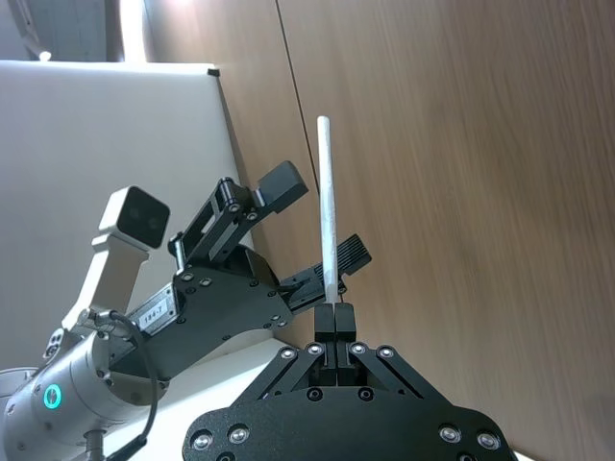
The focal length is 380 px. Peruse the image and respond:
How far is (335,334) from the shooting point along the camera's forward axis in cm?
15.5

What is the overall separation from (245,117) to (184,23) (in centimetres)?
43.4

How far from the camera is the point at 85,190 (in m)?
0.707

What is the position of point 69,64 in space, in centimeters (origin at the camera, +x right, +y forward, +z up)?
(-44.8, 70.6, 31.1)

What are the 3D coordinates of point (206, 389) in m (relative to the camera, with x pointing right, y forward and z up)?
(-0.184, 0.682, -0.289)

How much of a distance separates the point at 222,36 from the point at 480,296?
72.5 centimetres

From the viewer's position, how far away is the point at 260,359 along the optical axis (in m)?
0.771

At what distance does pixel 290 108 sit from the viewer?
608mm

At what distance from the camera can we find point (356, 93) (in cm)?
46.5

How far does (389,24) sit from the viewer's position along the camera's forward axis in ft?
1.305

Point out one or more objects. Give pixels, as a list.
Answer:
- straw (328,206)

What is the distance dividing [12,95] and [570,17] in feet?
2.642

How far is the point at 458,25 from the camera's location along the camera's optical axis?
331 mm

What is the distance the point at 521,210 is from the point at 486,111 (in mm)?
90

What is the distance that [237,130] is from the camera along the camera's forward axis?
2.696 ft

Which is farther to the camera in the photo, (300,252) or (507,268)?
(300,252)

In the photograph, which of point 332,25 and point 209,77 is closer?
point 332,25
